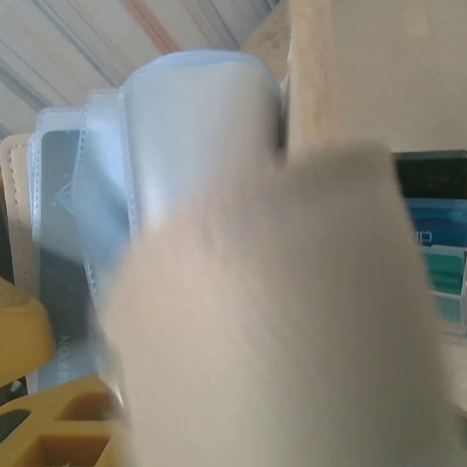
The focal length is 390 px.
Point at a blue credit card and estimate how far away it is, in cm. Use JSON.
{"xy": [441, 220], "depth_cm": 27.8}
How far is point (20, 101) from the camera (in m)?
0.593
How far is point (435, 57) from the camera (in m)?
0.442
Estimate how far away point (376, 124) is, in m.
0.436
